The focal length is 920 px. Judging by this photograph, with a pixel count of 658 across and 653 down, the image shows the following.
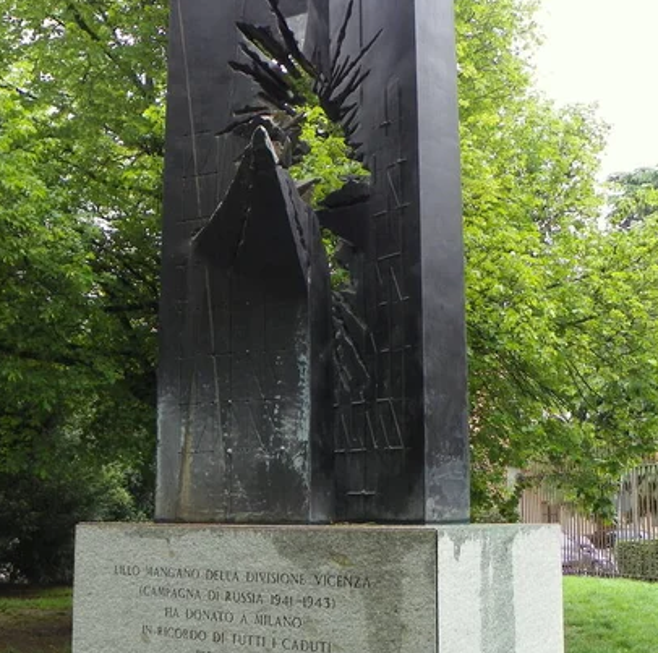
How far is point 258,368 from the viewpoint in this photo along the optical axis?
5363 mm

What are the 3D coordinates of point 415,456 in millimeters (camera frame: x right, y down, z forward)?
(463, 693, 4943)

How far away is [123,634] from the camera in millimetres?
5100

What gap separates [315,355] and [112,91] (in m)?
6.07

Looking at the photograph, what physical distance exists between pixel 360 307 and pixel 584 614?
25.1 feet

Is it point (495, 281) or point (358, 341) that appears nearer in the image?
point (358, 341)

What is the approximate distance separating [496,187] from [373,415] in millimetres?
4259

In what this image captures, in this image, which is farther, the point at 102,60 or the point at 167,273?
the point at 102,60

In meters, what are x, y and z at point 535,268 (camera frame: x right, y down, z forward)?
(2.04, -0.58, 9.16)

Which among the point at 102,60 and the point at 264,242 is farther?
the point at 102,60

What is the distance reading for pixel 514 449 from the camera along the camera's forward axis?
9671 mm

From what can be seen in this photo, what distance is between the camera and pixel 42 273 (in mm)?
8478

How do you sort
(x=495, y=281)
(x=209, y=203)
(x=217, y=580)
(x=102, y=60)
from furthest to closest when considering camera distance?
(x=102, y=60)
(x=495, y=281)
(x=209, y=203)
(x=217, y=580)

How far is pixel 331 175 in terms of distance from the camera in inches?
220

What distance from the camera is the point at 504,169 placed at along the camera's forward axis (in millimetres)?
10381

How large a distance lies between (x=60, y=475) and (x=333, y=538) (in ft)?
33.9

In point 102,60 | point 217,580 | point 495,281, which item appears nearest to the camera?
point 217,580

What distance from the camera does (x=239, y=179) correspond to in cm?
513

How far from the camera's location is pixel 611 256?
10020 mm

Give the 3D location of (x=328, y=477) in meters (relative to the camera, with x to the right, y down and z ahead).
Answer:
(-0.01, 0.86, 5.26)

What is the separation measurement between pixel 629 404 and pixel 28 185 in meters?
6.51

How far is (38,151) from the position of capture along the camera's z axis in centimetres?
855

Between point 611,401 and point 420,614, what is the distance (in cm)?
637
